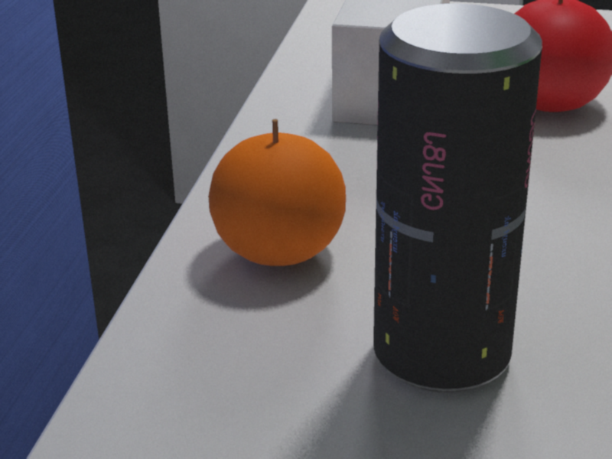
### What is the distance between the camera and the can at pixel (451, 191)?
37.0 centimeters

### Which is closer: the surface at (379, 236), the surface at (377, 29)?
The surface at (379, 236)

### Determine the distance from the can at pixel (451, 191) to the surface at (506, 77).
4.2 centimeters

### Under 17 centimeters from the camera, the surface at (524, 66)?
No

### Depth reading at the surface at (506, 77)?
35.2 centimeters

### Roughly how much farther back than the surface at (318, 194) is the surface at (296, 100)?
17.8 centimeters

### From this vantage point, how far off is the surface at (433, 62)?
35.0 centimeters

